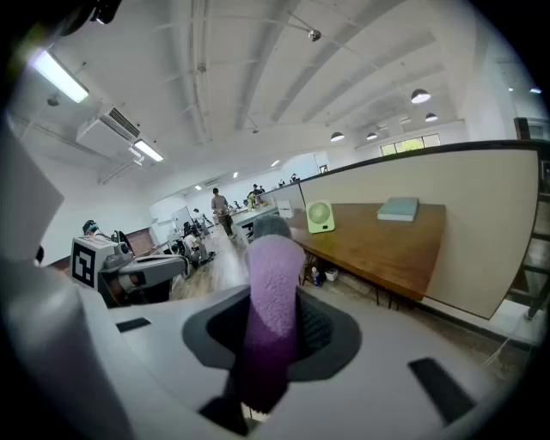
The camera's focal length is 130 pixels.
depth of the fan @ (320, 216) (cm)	64
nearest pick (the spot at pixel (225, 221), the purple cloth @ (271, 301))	purple cloth @ (271, 301)
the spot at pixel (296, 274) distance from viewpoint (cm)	9
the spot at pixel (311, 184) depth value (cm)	127
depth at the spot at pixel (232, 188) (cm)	509
